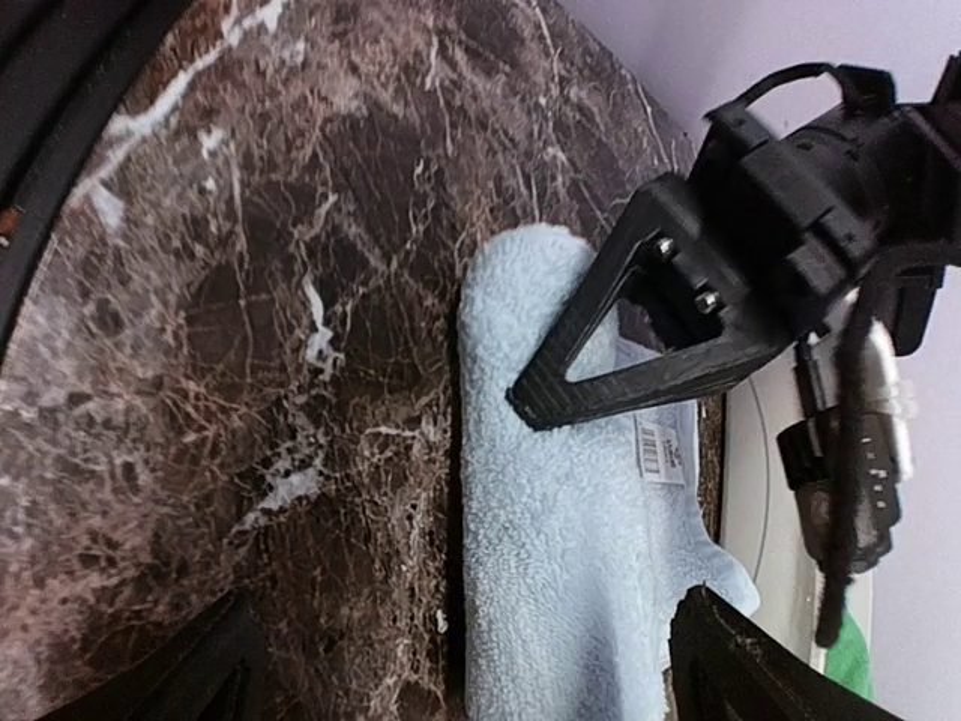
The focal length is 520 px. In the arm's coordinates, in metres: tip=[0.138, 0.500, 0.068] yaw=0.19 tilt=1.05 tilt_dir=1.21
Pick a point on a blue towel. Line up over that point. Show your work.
Blue towel: at (586, 549)
Going straight down, the gripper lands at: (340, 601)
Offset right in the picture: about 0.057 m
Offset up in the picture: about 0.015 m
Picture right, in the arm's axes = (cos(yaw), sin(yaw)) = (cos(0.19), sin(0.19)) = (0.982, 0.189)
Picture up, in the arm's axes = (-sin(yaw), cos(yaw)) = (-0.189, 0.982)
Move = offset right * picture right + offset up * picture up = 0.057 * (0.982, 0.189) + 0.015 * (-0.189, 0.982) = (0.053, 0.026) m
Target = tip + move = (0.138, 0.500) + (0.053, 0.026) = (0.191, 0.526) m
Length of the move = sqrt(0.053^2 + 0.026^2) = 0.059 m
Lined up to begin with (within 0.02 m)? 0.059 >= 0.02, so no
